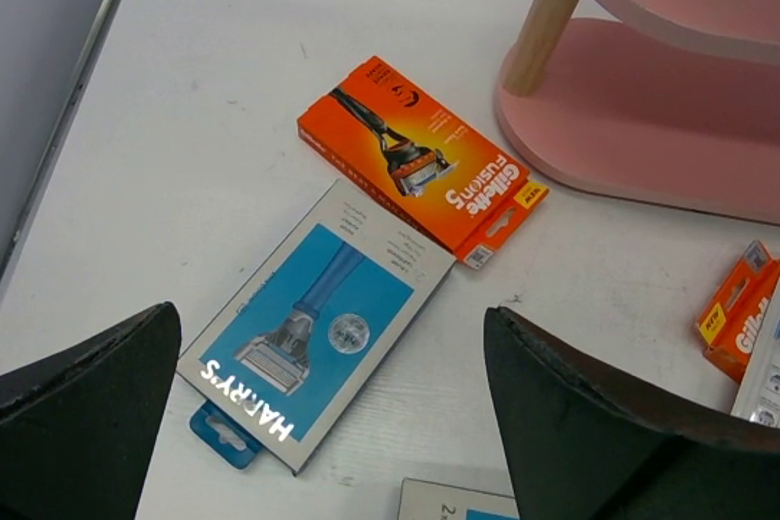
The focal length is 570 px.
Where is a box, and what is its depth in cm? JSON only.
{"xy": [287, 355], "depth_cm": 39.0}
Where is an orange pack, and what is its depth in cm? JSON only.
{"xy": [389, 136], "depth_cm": 47.2}
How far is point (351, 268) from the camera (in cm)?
41.5
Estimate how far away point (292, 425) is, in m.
0.372
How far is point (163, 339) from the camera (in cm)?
13.7
